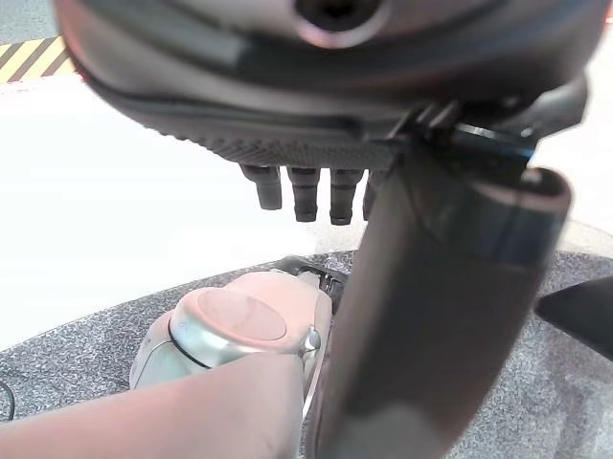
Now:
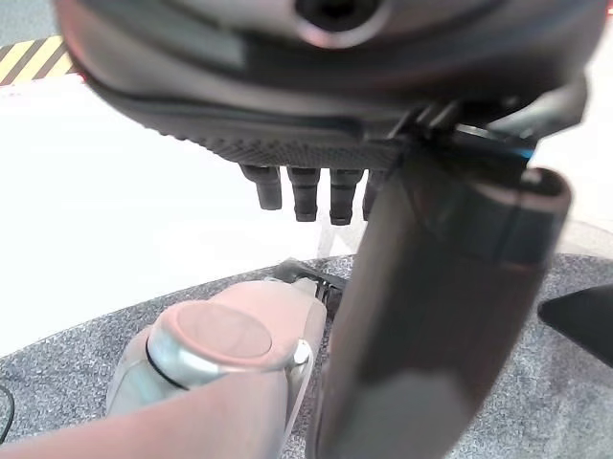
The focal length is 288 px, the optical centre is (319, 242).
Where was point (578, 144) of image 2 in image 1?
[570, 146]
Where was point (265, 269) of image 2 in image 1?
[267, 264]
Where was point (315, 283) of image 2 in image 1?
[317, 277]
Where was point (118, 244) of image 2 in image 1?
[121, 238]
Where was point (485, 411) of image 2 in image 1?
[484, 406]
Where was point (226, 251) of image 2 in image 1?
[229, 247]
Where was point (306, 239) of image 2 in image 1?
[308, 235]
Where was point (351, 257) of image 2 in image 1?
[352, 253]
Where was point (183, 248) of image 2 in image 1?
[186, 242]
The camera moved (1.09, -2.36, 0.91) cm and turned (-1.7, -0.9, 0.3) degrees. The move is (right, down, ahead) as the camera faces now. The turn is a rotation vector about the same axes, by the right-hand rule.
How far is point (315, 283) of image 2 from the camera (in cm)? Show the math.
In image 1: (317, 277)
Lens distortion: small
Without the rotation = (317, 277) rotated by (1.7, 0.9, -0.3) degrees = (322, 268)
Parallax in y = 268 - 283 = -15 px
Pixels from centre = 268 - 242 = 26 px
Depth = (focal length * move down - pixels from centre * move ahead) / parallax = (288 * (-2.36) - 26 * 0.91) / (-15) = (-679.68 - 23.66) / (-15) = -703.34 / (-15) = 46.9 cm
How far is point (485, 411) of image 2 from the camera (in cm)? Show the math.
In image 1: (484, 406)
Lens distortion: small
Without the rotation = (484, 406) rotated by (1.7, 0.9, -0.3) degrees = (488, 395)
Parallax in y = 395 - 411 = -16 px
Pixels from centre = 395 - 242 = 153 px
Depth = (focal length * move down - pixels from centre * move ahead) / parallax = (288 * (-2.36) - 153 * 0.91) / (-16) = (-679.68 - 139.23) / (-16) = -818.91 / (-16) = 51.2 cm
